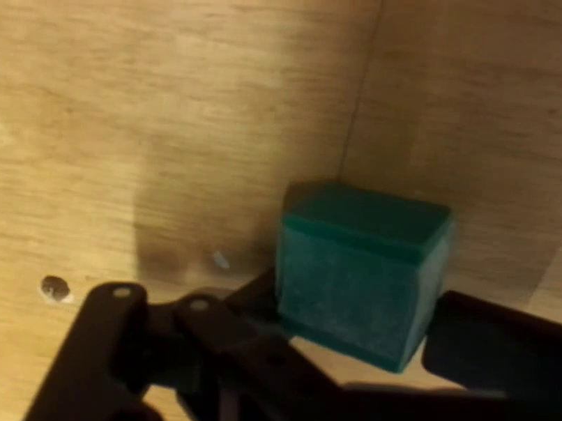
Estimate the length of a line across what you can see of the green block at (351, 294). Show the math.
Actual span ~ 4.4 cm
Edges: (338, 352), (375, 191)
Apparent span = sqrt((375 - 338)**2 + (352 - 191)**2) = 165 px
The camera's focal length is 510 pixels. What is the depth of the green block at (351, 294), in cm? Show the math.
Depth = focal length * actual span / apparent span = 510 * 4.4 / 165 = 13.6 cm
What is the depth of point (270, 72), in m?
0.129
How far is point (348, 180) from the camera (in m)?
0.141
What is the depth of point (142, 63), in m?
0.131
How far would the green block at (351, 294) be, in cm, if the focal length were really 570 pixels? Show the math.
Depth = focal length * actual span / apparent span = 570 * 4.4 / 165 = 15.2 cm
